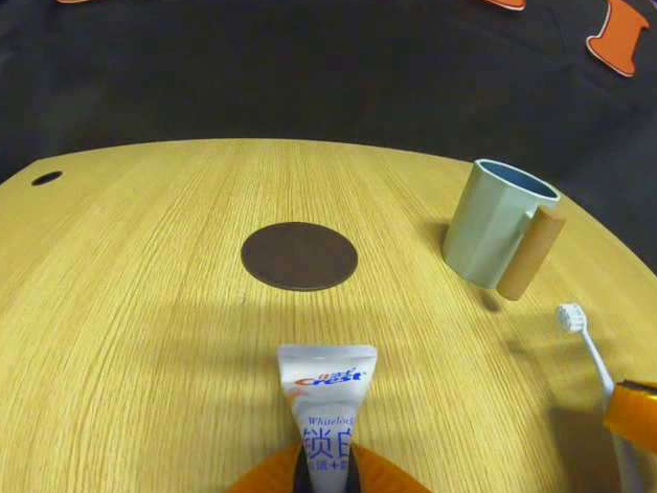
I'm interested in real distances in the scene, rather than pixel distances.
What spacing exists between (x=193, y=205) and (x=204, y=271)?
0.126 meters

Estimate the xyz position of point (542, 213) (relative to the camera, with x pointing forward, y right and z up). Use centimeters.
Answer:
(19.9, 14.7, 3.3)

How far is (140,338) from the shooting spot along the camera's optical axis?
0.192m

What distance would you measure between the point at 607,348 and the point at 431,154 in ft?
1.564

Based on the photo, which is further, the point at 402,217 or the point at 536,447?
the point at 402,217

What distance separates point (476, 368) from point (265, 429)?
0.153 meters

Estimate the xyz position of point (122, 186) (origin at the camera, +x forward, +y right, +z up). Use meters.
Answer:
(0.374, -0.263, 0.101)

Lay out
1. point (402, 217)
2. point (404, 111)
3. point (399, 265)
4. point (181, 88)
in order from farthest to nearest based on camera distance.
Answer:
1. point (404, 111)
2. point (181, 88)
3. point (402, 217)
4. point (399, 265)

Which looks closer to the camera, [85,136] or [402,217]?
[402,217]

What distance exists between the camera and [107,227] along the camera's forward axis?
296 millimetres

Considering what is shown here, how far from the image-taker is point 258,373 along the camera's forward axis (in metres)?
0.185

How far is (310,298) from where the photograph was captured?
0.246 metres

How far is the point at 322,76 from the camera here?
0.465 metres

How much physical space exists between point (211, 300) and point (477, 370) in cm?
20.2

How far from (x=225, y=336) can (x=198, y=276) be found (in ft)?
0.233

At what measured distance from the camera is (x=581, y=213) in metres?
0.559

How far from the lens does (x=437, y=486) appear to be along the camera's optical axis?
12.9 centimetres

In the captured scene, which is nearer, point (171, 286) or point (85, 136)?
point (171, 286)

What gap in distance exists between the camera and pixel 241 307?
0.230 m

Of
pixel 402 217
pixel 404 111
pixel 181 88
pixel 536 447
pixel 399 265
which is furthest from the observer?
pixel 404 111

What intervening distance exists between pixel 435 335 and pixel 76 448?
0.846 feet

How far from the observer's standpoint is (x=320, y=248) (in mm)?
302

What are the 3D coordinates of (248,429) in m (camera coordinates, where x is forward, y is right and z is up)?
(0.151, -0.044, -0.110)
